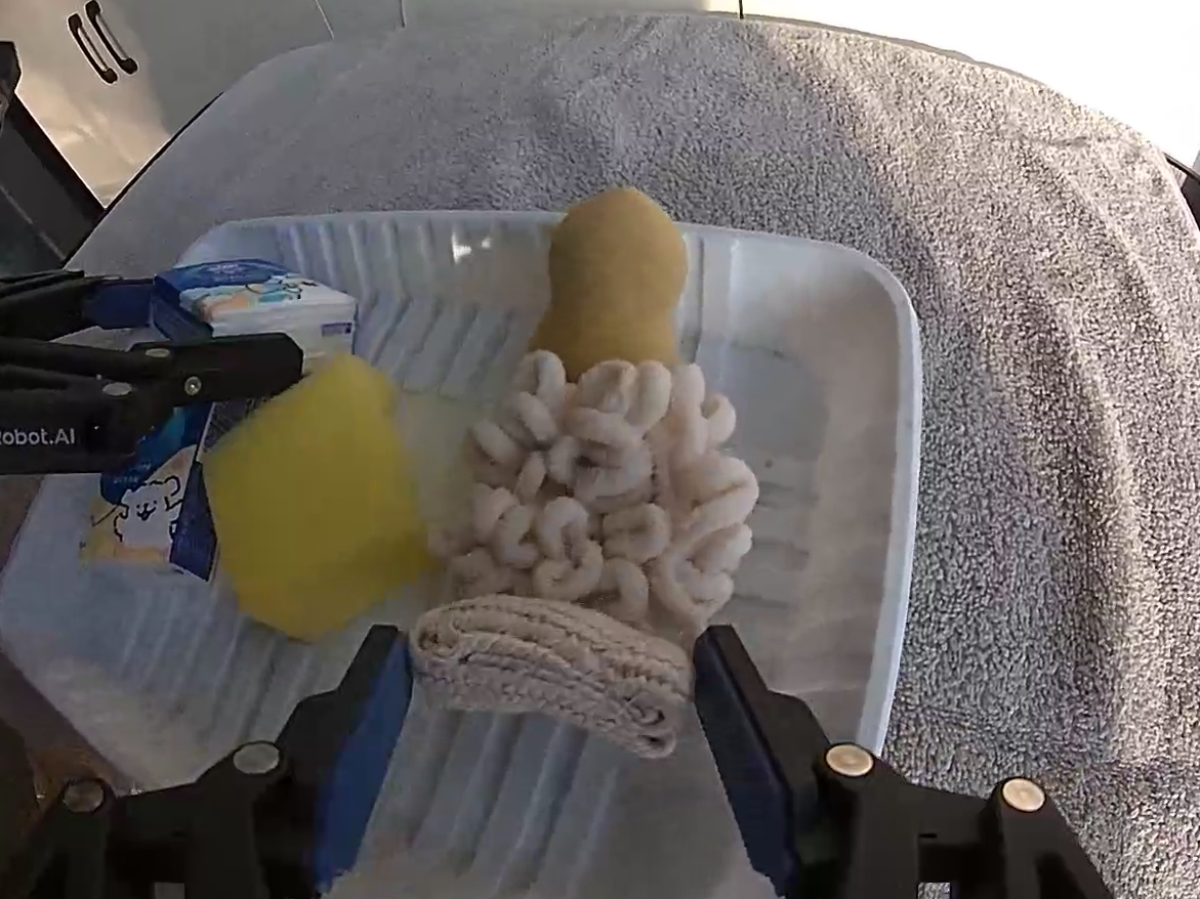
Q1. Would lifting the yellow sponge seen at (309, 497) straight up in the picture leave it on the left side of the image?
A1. yes

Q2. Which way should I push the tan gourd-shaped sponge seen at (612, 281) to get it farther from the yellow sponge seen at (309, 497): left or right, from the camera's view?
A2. right

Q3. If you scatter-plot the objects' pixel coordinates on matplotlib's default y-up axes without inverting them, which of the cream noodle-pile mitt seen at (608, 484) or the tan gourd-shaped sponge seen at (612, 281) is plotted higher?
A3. the cream noodle-pile mitt

